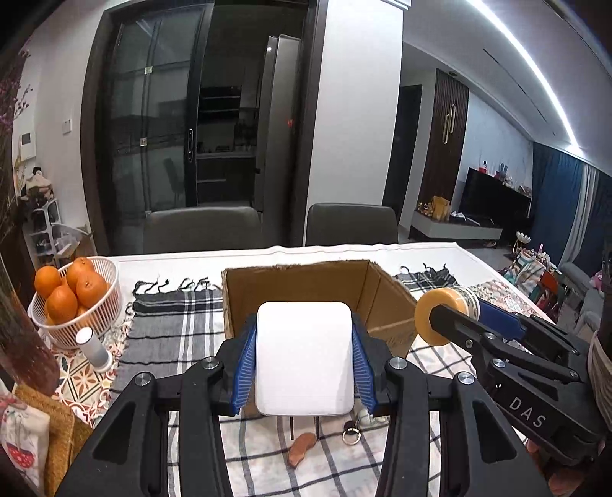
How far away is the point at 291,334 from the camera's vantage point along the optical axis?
0.101 m

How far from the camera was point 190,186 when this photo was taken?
134.6cm

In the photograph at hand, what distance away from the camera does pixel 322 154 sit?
1.383 metres

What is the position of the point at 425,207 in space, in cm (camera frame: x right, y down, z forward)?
(150.5, -64.3, 257.3)

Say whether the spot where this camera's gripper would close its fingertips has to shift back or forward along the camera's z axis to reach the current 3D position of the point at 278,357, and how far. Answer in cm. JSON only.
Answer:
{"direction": "back", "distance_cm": 3.5}

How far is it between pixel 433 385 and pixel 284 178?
1.693 m

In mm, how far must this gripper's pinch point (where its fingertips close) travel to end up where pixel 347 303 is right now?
285

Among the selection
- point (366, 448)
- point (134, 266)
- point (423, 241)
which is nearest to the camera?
point (366, 448)

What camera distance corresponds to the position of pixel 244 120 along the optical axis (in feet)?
9.589

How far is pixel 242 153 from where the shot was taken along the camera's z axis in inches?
116.85

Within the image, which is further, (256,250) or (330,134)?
(330,134)

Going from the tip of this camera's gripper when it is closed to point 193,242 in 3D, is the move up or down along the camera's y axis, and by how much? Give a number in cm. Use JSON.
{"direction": "up", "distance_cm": 8.5}

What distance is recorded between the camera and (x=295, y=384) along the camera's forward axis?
90 millimetres

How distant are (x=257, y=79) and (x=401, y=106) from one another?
2.070 m

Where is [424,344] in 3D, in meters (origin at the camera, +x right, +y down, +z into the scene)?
(0.242, 0.169, 0.405)

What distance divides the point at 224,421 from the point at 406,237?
2.975 metres

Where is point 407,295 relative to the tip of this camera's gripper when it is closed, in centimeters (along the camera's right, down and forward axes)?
(14.1, 1.3, 16.2)

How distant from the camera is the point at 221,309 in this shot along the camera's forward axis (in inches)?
17.60

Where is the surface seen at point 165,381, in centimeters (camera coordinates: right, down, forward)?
(-5.1, 4.5, 6.8)

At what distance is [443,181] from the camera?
2575mm

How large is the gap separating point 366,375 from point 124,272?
25.96 inches

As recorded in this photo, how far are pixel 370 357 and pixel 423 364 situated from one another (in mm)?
372

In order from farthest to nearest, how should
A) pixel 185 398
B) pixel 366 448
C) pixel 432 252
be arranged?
pixel 432 252 → pixel 366 448 → pixel 185 398

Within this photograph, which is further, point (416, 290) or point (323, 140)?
point (323, 140)

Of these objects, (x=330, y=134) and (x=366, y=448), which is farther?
(x=330, y=134)

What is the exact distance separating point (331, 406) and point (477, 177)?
145.92 inches

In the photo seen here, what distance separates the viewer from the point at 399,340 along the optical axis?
0.254 meters
